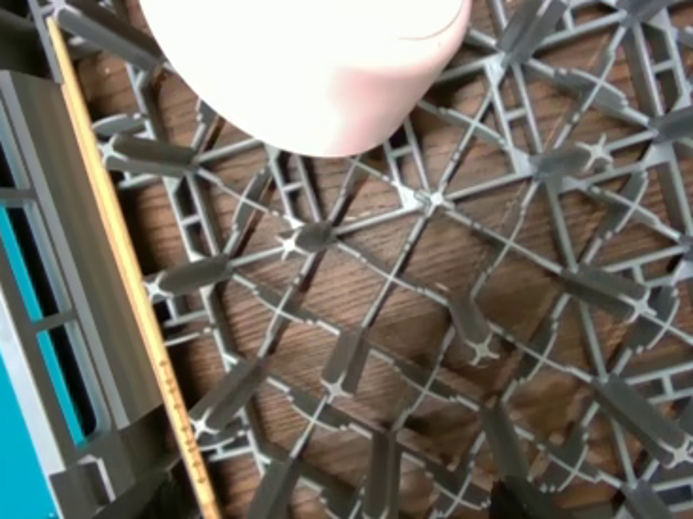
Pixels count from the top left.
Seen from the camera, pixel (595, 440) lies at a depth of 28.8cm.
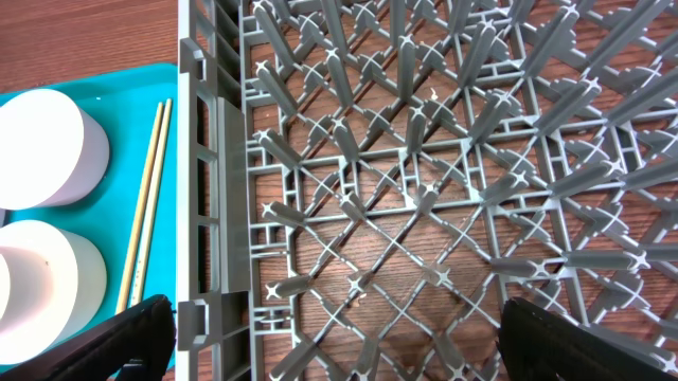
Seen from the camera, pixel (229, 141) lies at a depth of 28.9cm.
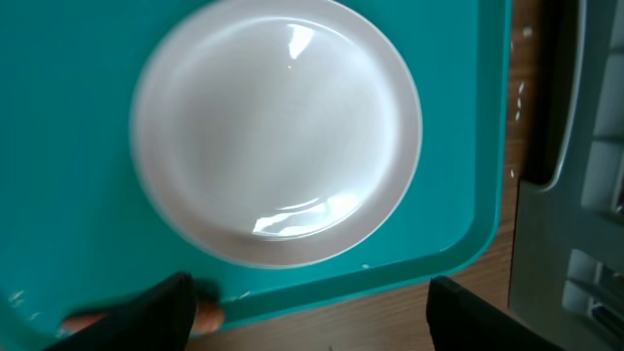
Seen from the camera, pixel (520, 190) lies at a depth of 27.2cm.
